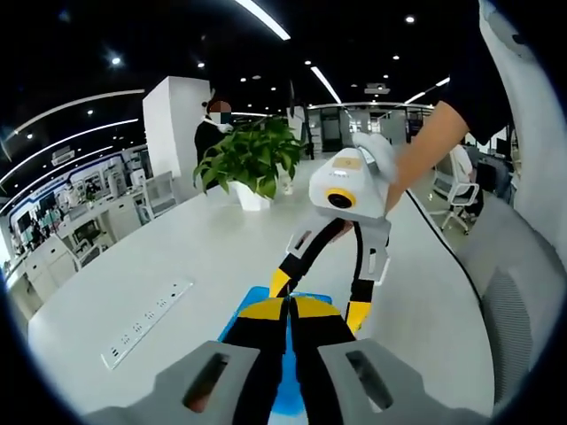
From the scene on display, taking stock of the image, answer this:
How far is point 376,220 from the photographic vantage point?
0.169 metres

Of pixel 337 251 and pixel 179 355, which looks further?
pixel 337 251

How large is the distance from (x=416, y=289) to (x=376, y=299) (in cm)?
8.3

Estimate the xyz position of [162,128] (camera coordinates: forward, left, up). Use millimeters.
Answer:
(2404, 2101, 1424)

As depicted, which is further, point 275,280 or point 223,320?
point 223,320

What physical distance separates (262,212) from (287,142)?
0.262 m

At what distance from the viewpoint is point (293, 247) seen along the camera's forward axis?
209 millimetres

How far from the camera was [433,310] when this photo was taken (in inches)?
7.88

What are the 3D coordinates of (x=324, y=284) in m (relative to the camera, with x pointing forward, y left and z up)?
(0.318, -0.068, -0.129)

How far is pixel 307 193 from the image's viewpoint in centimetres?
81.3

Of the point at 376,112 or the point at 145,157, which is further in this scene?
the point at 376,112

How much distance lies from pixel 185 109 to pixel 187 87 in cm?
46.6

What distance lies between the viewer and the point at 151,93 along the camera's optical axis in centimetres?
219.7

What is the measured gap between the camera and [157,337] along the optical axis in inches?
8.29

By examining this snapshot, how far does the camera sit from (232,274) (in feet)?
1.233

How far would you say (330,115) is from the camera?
16.915ft

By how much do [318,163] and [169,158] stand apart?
252.2 cm

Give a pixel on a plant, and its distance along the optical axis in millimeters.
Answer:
[252, 158], 551 millimeters
